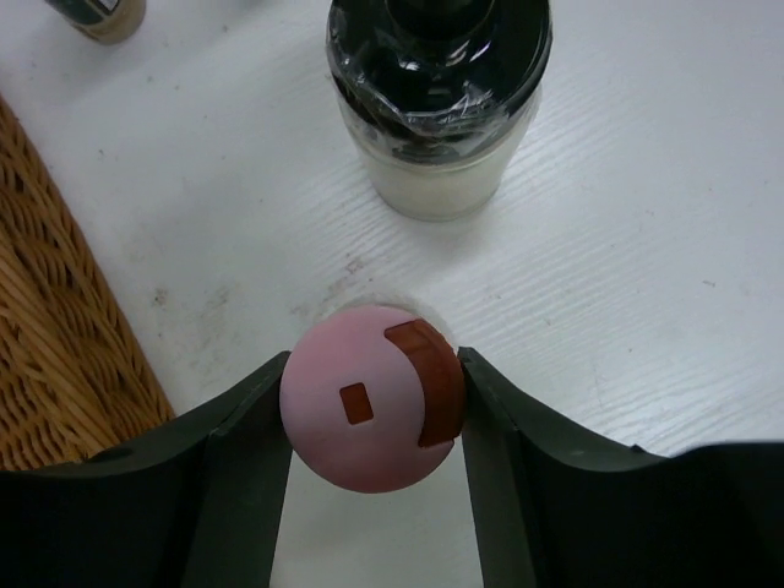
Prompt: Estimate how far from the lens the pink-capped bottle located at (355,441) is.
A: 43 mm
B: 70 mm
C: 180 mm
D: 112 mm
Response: D

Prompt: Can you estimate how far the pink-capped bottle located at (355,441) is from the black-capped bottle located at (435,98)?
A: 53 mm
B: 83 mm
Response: B

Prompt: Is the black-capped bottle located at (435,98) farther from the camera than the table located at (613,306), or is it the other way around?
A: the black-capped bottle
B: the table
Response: B

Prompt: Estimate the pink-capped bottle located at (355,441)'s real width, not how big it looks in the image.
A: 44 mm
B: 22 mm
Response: A

